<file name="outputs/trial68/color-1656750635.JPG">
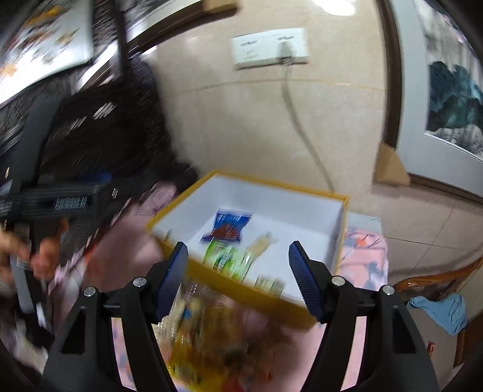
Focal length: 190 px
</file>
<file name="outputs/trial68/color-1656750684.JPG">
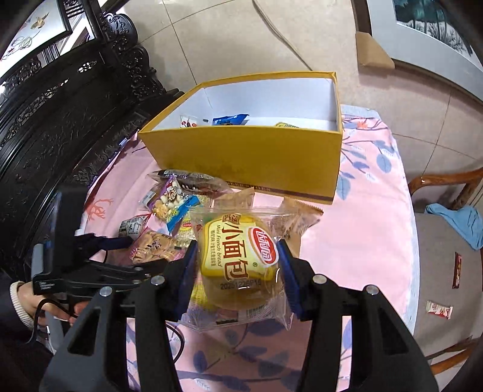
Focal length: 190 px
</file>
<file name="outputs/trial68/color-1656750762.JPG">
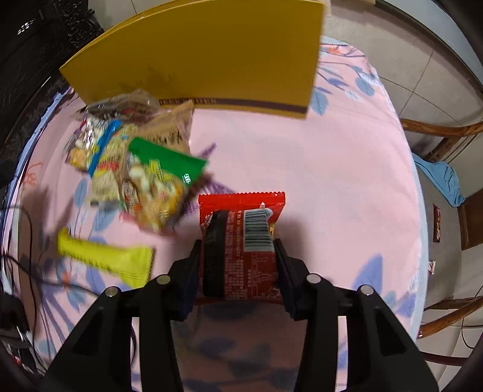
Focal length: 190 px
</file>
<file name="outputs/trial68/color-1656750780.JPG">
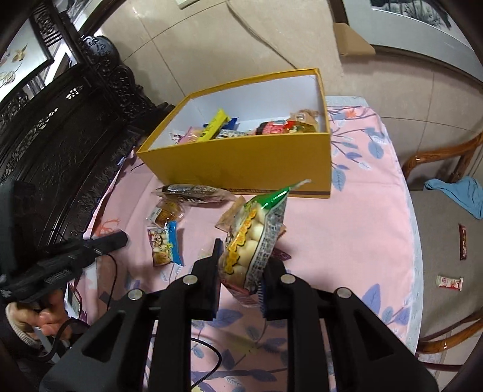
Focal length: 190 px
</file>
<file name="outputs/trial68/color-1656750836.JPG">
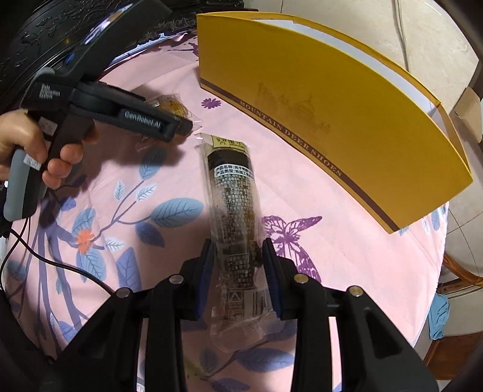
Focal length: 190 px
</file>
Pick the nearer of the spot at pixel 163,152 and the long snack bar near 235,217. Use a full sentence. Measured from the camera, the closer of the spot at pixel 163,152 and the long snack bar near 235,217 is the long snack bar near 235,217.
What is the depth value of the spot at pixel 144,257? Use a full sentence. As far as I can tell, the spot at pixel 144,257 is 13.3 cm from the camera.
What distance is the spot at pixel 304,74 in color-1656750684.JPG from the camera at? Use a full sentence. From where the picture was taken, the spot at pixel 304,74 in color-1656750684.JPG is about 29.0 cm away.
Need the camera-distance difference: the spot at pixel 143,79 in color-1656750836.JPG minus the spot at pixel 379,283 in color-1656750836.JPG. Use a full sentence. The front-to-back separation from the spot at pixel 379,283 in color-1656750836.JPG back to the spot at pixel 143,79 in color-1656750836.JPG is 13.3 cm.
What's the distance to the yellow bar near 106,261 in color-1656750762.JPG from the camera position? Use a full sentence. The camera sees the yellow bar near 106,261 in color-1656750762.JPG at a depth of 11.4 cm.
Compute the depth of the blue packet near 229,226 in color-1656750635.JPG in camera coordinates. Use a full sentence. The camera's distance to the blue packet near 229,226 in color-1656750635.JPG comes out to 40.9 cm.
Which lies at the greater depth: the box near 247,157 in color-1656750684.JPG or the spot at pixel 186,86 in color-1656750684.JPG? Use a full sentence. Between the spot at pixel 186,86 in color-1656750684.JPG and the box near 247,157 in color-1656750684.JPG, the one that lies farther from the camera is the spot at pixel 186,86 in color-1656750684.JPG.
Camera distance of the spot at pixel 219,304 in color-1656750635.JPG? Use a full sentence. The depth of the spot at pixel 219,304 in color-1656750635.JPG is 26.5 cm.
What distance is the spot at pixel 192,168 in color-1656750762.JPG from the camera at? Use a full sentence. The spot at pixel 192,168 in color-1656750762.JPG lies at roughly 12.1 cm from the camera.
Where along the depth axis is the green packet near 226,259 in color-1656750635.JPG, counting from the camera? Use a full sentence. Relative to the camera, the green packet near 226,259 in color-1656750635.JPG sits at a depth of 34.6 cm.
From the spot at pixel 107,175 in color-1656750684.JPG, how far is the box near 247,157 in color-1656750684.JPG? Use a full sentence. The vector from the spot at pixel 107,175 in color-1656750684.JPG to the box near 247,157 in color-1656750684.JPG has a length of 45.8 cm.
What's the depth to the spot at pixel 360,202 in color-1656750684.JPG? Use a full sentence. From the lens, the spot at pixel 360,202 in color-1656750684.JPG is about 22.4 cm away.
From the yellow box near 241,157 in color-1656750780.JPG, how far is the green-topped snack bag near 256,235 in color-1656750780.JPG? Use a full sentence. The real-world distance between the yellow box near 241,157 in color-1656750780.JPG and the green-topped snack bag near 256,235 in color-1656750780.JPG is approximately 16.0 cm.
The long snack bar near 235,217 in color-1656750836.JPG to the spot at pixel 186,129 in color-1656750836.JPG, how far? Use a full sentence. The actual distance between the long snack bar near 235,217 in color-1656750836.JPG and the spot at pixel 186,129 in color-1656750836.JPG is close to 11.4 cm.
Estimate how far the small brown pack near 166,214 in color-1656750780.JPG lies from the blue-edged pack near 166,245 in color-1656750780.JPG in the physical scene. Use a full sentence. A string stretched from the blue-edged pack near 166,245 in color-1656750780.JPG to the small brown pack near 166,214 in color-1656750780.JPG would measure 6.1 cm.
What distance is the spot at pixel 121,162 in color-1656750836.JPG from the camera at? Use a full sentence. The spot at pixel 121,162 in color-1656750836.JPG lies at roughly 17.3 cm from the camera.
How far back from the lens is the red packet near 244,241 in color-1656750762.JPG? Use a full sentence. The range from the camera to the red packet near 244,241 in color-1656750762.JPG is 10.4 cm.
